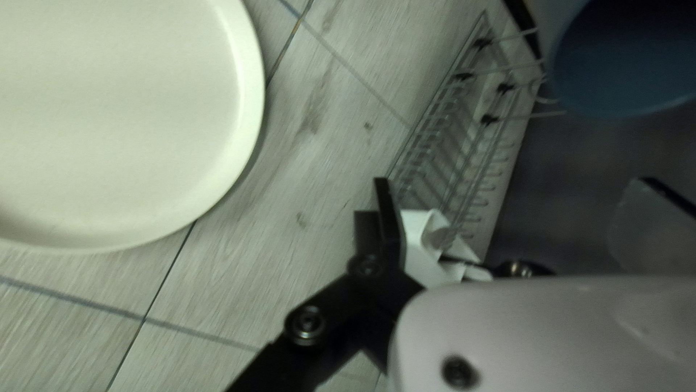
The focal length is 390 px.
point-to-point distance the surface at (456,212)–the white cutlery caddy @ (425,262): 19.4 cm.
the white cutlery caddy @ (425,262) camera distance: 40.0 cm.
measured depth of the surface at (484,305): 7.9 cm.
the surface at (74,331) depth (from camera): 28.5 cm.
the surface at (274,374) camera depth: 9.0 cm.
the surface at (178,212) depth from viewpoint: 31.9 cm.
